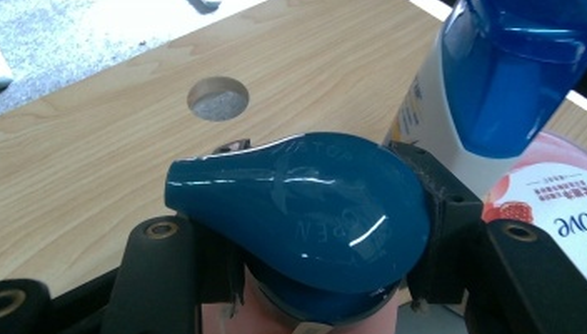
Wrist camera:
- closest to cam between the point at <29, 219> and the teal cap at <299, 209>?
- Should be the teal cap at <299, 209>.
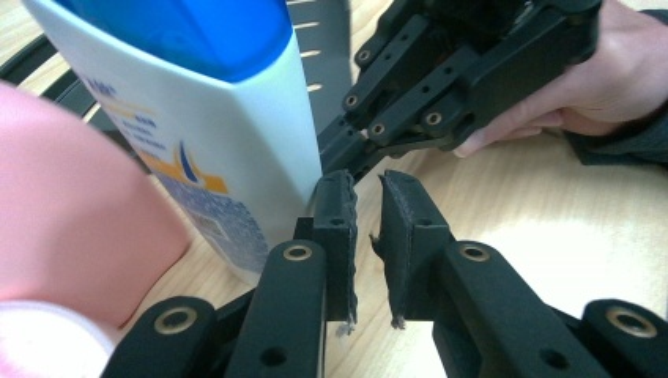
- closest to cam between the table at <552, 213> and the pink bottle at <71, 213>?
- Should be the pink bottle.
